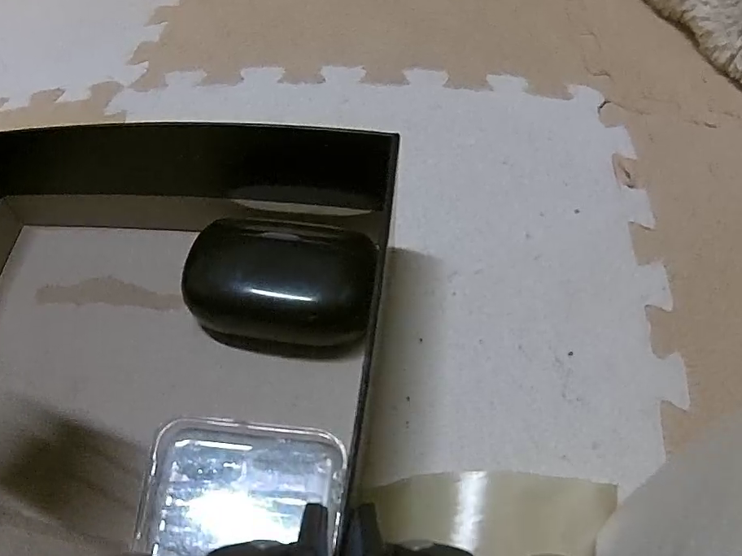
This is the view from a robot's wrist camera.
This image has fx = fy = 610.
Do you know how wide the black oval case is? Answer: 0.053 metres
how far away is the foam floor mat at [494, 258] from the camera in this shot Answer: 0.261 metres
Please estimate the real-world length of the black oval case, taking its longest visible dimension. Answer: 0.076 metres
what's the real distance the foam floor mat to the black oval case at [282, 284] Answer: 0.098 metres
